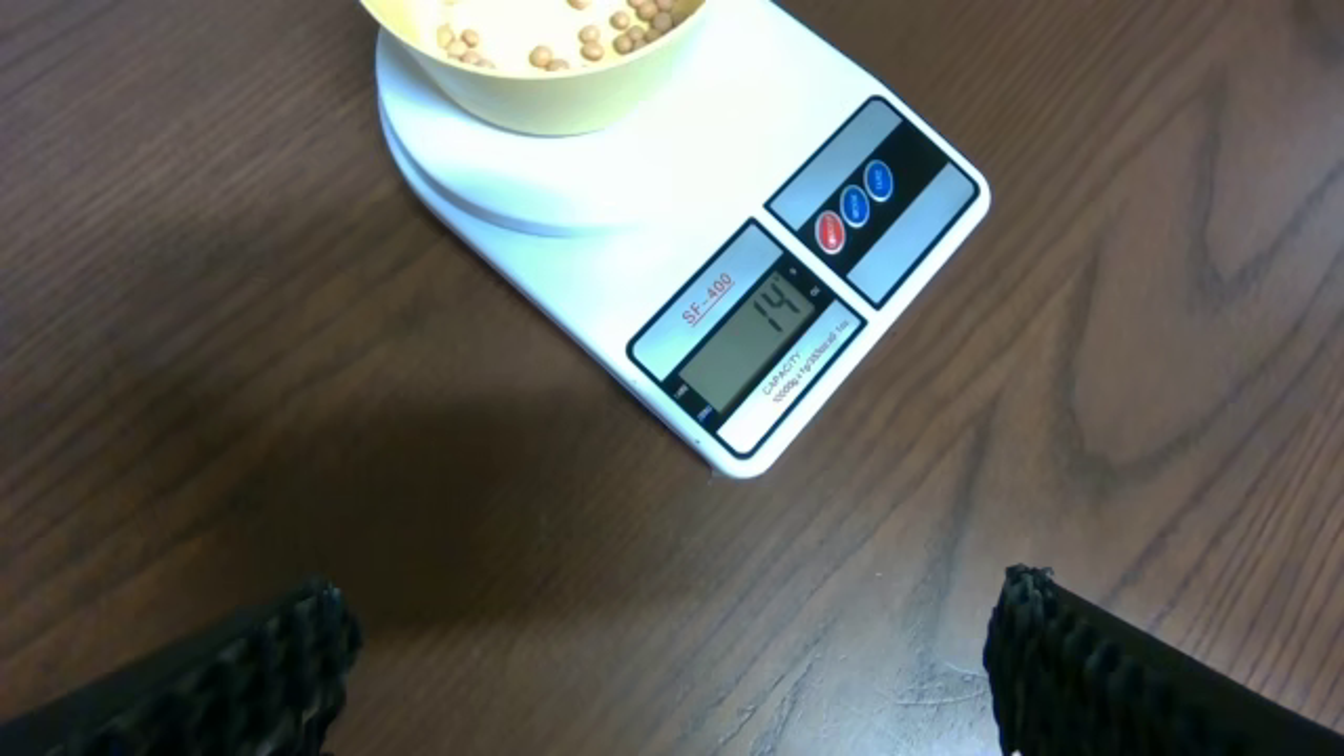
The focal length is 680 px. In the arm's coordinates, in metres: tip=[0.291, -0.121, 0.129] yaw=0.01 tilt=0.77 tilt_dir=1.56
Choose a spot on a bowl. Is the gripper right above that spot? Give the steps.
Bowl: at (542, 103)
Going straight down, the gripper lands at: (663, 608)
Gap right in the picture ≈ -0.041 m
Gap up in the picture ≈ 0.147 m
Picture right, in the arm's axes = (cos(yaw), sin(yaw)) = (cos(0.01), sin(0.01)) = (1.000, 0.010)
Picture up, in the arm's axes = (-sin(yaw), cos(yaw)) = (-0.010, 1.000)
Move = gap right * picture right + gap up * picture up = -0.041 * (1.000, 0.010) + 0.147 * (-0.010, 1.000) = (-0.042, 0.147) m
Goal = tip + move = (0.291, -0.121) + (-0.042, 0.147) = (0.249, 0.026) m
Length of the move = sqrt((-0.042)^2 + 0.147^2) = 0.153 m
Lined up (within 0.02 m)? 0.153 >= 0.02, so no
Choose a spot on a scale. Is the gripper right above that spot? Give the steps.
Scale: at (725, 234)
Going straight down, the gripper lands at: (663, 608)
Gap right in the picture ≈ 0.019 m
Gap up in the picture ≈ 0.125 m
Picture right, in the arm's axes = (cos(yaw), sin(yaw)) = (cos(0.01), sin(0.01)) = (1.000, 0.010)
Picture up, in the arm's axes = (-sin(yaw), cos(yaw)) = (-0.010, 1.000)
Move = gap right * picture right + gap up * picture up = 0.019 * (1.000, 0.010) + 0.125 * (-0.010, 1.000) = (0.018, 0.125) m
Goal = tip + move = (0.291, -0.121) + (0.018, 0.125) = (0.309, 0.004) m
Length of the move = sqrt(0.018^2 + 0.125^2) = 0.126 m
Lined up (within 0.02 m)? 0.126 >= 0.02, so no
